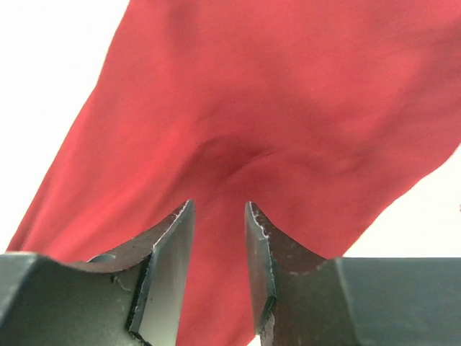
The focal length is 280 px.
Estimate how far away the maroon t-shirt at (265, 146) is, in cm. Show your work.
True size ≈ 24.2 cm
Edges: (103, 65), (386, 206)
Size in pixels = √((386 - 103)² + (206 - 65)²) = 316 px
Depth = focal length × true size / size in pixels = 280 × 24.2 / 316 = 21.4 cm
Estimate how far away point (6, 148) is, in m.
0.253
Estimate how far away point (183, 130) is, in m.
0.221
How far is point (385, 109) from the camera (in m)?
0.194
